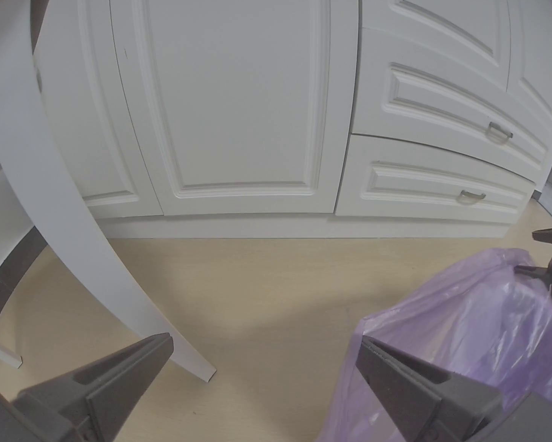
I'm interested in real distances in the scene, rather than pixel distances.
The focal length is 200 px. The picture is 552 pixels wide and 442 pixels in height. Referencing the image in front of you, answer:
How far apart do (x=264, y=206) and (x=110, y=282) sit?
357 millimetres

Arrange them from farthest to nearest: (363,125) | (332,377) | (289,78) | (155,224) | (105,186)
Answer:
(155,224)
(105,186)
(363,125)
(289,78)
(332,377)

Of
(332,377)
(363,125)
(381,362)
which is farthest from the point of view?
(363,125)

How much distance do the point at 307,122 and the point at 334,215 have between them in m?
0.222

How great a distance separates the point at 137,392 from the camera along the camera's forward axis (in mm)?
48

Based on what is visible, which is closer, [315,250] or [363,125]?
[363,125]

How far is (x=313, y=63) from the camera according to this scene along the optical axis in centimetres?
26.5

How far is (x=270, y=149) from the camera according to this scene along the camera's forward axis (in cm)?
35.4

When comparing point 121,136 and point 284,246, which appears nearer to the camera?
point 121,136

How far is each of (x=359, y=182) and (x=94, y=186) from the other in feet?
2.032

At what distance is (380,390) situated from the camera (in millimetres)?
59

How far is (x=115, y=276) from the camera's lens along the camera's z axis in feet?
0.285

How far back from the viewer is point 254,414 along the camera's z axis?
197 mm

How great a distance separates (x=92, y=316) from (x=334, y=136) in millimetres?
622

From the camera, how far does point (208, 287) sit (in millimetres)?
380

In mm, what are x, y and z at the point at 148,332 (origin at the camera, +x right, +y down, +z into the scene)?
(-96, 83, 115)

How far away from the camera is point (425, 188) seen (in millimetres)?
398

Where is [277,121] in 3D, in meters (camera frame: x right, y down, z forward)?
(0.005, -0.172, 0.324)

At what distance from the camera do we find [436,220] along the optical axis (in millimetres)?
467

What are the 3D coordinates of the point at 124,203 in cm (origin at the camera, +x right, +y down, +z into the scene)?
(-37.1, -5.2, 39.9)

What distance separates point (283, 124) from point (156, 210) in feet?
1.130

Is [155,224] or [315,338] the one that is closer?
[315,338]

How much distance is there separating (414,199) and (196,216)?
525 mm
